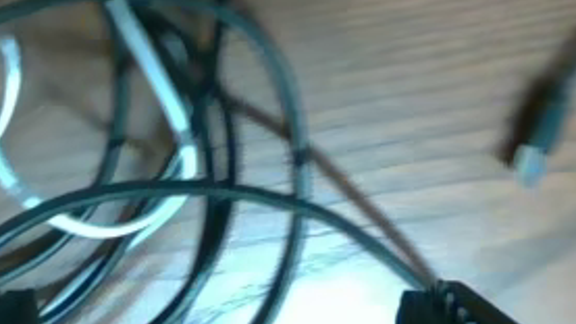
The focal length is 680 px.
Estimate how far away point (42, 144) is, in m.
0.221
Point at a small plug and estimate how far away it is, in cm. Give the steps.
Location: (539, 123)
Opposite edges: (515, 176), (559, 84)
Span in pixels = sqrt((559 - 515)^2 + (176 - 84)^2) = 102 px
Physical span ≈ 3.4 cm
Distance = focal length * physical span / span in pixels = 680 * 3.4 / 102 = 22.7 cm
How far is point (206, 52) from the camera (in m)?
0.218
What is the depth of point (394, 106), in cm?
22.7
